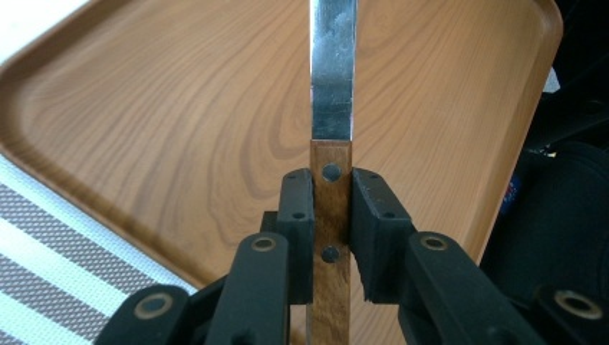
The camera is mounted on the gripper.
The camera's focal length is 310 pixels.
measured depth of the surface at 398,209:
8 cm
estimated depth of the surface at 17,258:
14 cm
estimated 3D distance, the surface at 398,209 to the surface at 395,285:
2 cm
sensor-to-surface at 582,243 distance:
26 cm
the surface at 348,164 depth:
9 cm
